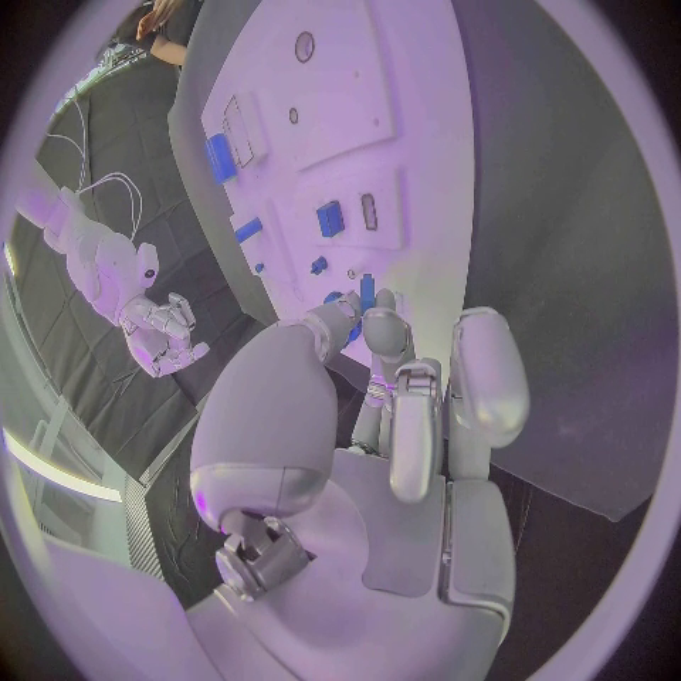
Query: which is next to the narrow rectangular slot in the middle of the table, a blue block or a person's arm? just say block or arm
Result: block
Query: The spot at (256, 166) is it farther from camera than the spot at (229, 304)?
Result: No
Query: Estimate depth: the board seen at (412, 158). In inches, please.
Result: From where the picture was taken, the board seen at (412, 158) is about 4.1 inches away.
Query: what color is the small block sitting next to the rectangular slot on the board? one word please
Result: blue
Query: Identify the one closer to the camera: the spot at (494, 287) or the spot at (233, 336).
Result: Of the spot at (494, 287) and the spot at (233, 336), the lower depth value goes to the spot at (494, 287).
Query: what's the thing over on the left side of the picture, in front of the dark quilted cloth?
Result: it's a robot arm with a hand on the end.
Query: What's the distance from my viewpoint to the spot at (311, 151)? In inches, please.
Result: The spot at (311, 151) has a depth from the camera of 5.5 inches.
